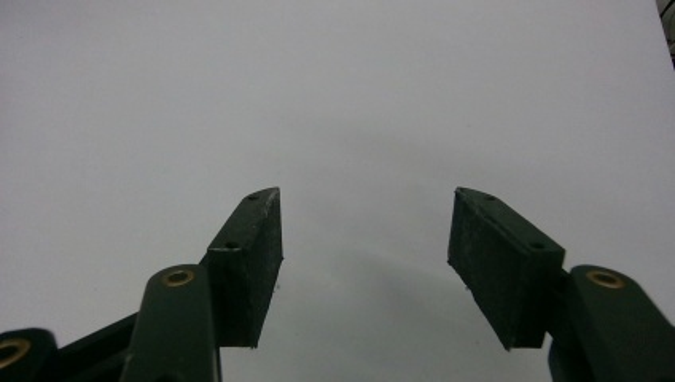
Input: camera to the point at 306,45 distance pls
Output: 20.7 cm.
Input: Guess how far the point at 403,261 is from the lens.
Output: 13.1 cm.
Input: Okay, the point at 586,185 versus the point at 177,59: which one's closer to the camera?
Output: The point at 586,185.
